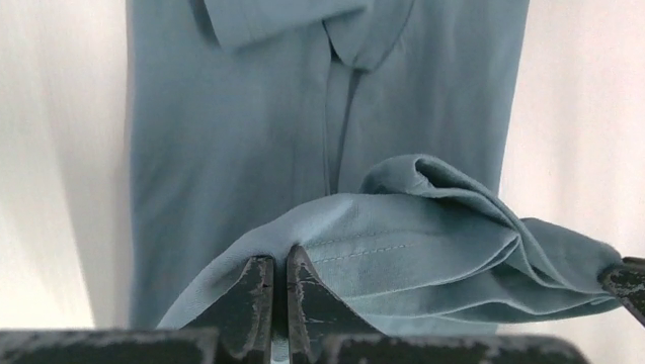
What is the distance between the spot at (61,287) and the spot at (363,73), measured point to point? In cm, please. Number only. 21.0
Tell me the distance from the viewpoint to the spot at (366,43). In cm, please. Number only. 26.1
Give me the depth of the spot at (288,225). In cm, please. Number only. 14.0
If you measured straight from the spot at (127,198) to the spot at (511,228) with a ruler, what would you get? In cm, please. Number only. 18.9
whats closer to the camera the spot at (511,228) or the spot at (583,212) spot at (511,228)
Depth ordering question: the spot at (61,287) in front of the spot at (363,73) relative to the camera? Return a boolean. true
Give me the depth of the spot at (127,198). In cm, please. Number only. 23.1
